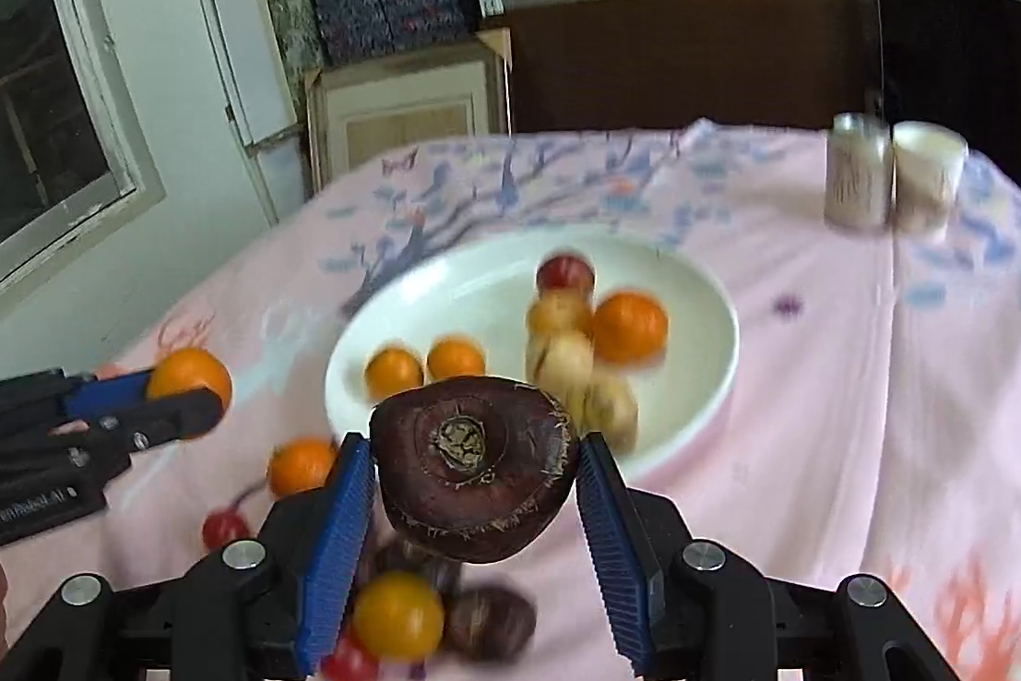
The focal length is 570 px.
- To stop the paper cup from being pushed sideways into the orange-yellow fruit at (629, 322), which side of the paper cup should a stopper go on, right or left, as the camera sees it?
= left
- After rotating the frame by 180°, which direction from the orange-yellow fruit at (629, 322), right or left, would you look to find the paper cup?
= left
